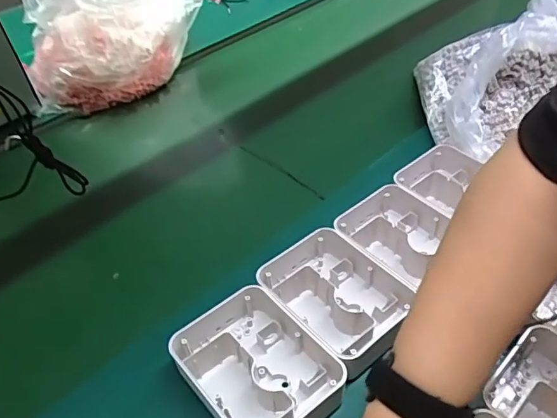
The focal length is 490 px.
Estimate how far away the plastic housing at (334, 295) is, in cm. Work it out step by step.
Endpoints: (294, 243), (390, 346)
Actual span ≈ 13.1 cm
Span in the image = sqrt((390 - 294)^2 + (346 - 243)^2) = 141 px
Depth = focal length * actual span / span in the image = 490 * 13.1 / 141 = 45.5 cm
